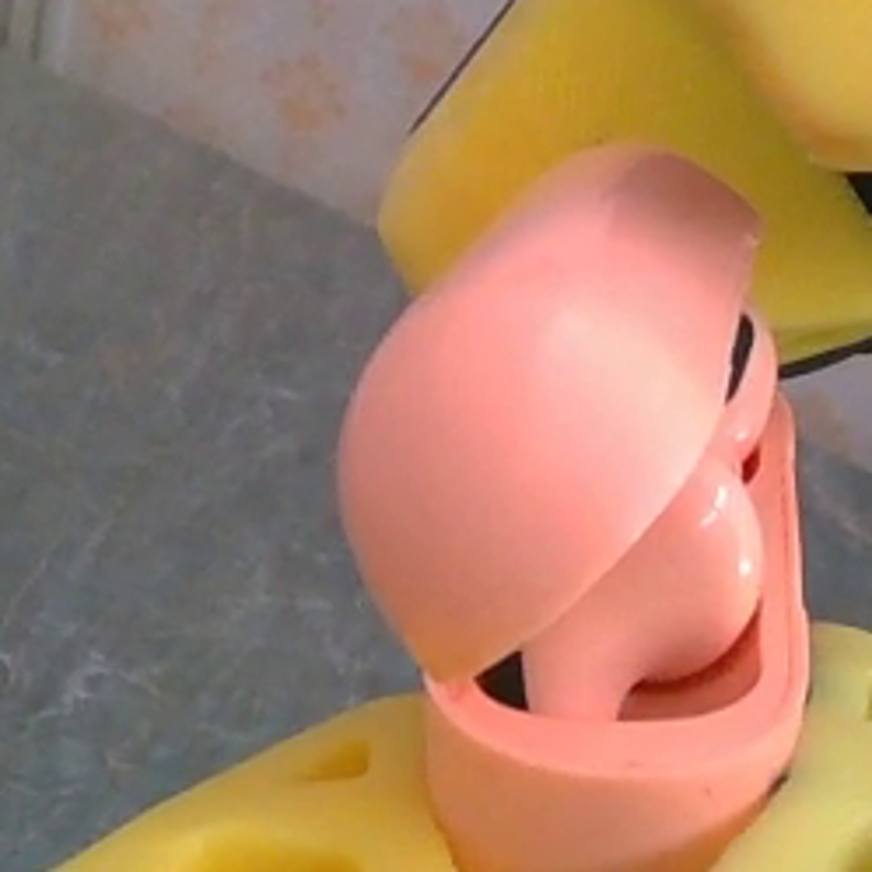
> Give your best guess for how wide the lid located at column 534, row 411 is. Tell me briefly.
roughly 0.6 in
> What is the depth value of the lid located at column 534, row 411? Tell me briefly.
Close to 2.6 in.
